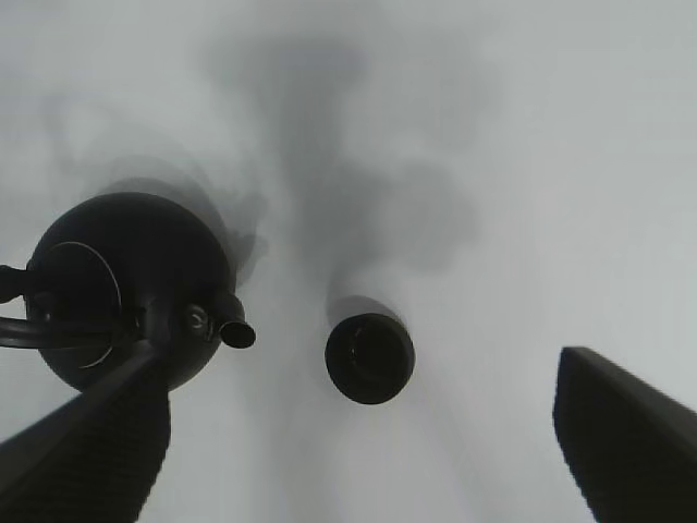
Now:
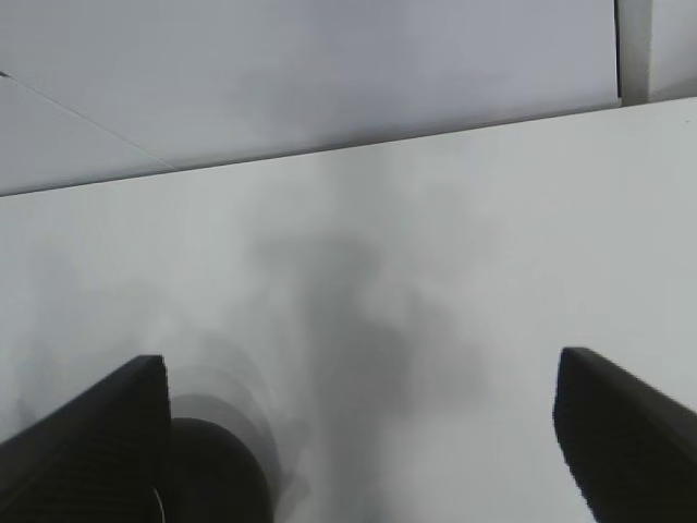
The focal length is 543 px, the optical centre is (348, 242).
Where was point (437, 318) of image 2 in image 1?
[421, 60]
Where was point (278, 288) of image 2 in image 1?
[235, 33]
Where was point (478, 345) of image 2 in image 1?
[467, 89]
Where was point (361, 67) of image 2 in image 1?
out of view
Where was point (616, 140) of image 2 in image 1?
out of view
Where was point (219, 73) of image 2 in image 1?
out of view
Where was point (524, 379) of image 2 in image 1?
[516, 124]
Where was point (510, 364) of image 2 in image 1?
[501, 108]
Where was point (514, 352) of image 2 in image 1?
[508, 94]
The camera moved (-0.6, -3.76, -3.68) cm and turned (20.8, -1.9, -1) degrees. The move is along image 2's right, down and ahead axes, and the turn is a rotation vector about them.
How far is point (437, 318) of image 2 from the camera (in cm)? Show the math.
In image 1: (421, 60)
Lens distortion: small
With the camera's turn undone = (421, 60) rotated by (-20.8, 1.9, 1) degrees = (437, 265)
Shift in y = 265 - 318 = -53 px
Pixels from centre = 265 - 242 = 23 px
Depth = (focal length · move down - pixels from centre · move ahead) / shift = (543 · (-3.76) - 23 · (-3.68)) / (-53) = (-2041.68 - (-84.64)) / (-53) = -1957.04 / (-53) = 36.9 cm
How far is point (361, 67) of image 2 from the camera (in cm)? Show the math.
In image 1: out of view, so can't triangulate
Depth by eye ≈ 39.0 cm
